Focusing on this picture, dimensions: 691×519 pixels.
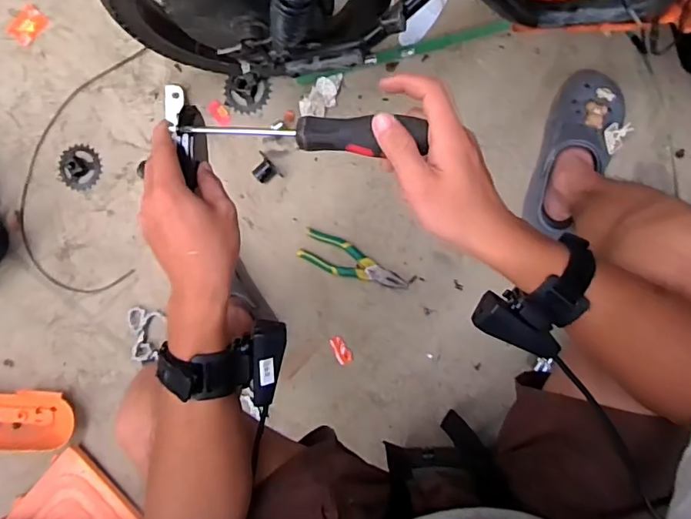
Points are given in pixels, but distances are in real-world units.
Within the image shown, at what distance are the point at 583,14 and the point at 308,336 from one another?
651 mm

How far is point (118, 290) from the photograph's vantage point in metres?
0.963

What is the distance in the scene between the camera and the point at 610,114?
2.560 ft

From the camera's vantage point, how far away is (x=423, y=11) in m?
0.879

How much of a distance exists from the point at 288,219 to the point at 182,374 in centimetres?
55.6

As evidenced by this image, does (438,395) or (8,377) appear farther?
(8,377)

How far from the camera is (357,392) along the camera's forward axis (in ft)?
2.945

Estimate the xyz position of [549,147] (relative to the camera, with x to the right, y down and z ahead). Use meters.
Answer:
(0.329, -0.181, 0.806)

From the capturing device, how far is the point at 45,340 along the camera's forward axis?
3.127ft

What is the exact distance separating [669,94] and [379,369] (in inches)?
26.36

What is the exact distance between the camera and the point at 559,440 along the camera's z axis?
18.36 inches

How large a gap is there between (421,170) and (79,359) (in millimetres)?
850

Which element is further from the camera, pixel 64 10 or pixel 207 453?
pixel 64 10

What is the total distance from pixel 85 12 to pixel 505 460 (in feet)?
3.409

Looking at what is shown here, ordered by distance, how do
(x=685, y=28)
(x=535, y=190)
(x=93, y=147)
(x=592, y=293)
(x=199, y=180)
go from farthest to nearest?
(x=93, y=147) > (x=535, y=190) > (x=685, y=28) > (x=199, y=180) > (x=592, y=293)

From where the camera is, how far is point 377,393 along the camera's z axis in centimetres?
89.0

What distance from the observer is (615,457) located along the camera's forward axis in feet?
1.424

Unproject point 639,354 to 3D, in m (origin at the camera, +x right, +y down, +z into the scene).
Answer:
(0.214, 0.069, 0.362)

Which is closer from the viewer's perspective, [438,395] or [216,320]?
[216,320]

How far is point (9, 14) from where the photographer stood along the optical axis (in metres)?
0.972

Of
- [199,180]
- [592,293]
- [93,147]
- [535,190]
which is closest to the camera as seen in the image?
[592,293]

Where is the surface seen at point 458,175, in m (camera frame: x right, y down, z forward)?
(0.081, -0.059, 0.355)

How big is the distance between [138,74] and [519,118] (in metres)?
0.695
